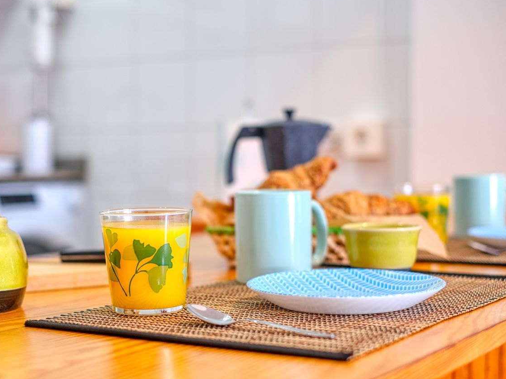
Distance of the glass of orange juice @ (x=147, y=258) from the lens? Report lengths in centimeters. Digits only.
=> 92.0
Please determine how far apart the glass of orange juice @ (x=147, y=258) and the light blue mug @ (x=277, y=231) are. Report lengths in centimeters. Digits only.
=> 22.0
Can you tell me which is farther away, the surface at (x=140, y=289) or the black moka pot?
=> black moka pot
Tell me the distance from the viewpoint to the metal spoon @ (x=229, y=320). Report lengths in centimeters. Digits only.
=> 88.2
What depth would a depth sensor at the camera report for the light blue mug @ (x=277, y=231)? Report lengths in centimeters. Digits only.
=> 110.2
